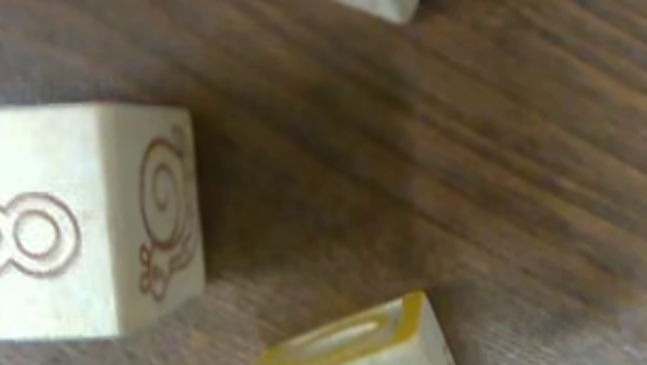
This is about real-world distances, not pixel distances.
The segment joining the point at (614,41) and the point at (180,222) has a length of 3 inches.
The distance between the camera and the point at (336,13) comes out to 4 inches.
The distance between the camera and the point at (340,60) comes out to 5 inches.
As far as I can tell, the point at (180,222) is 4 inches from the camera.
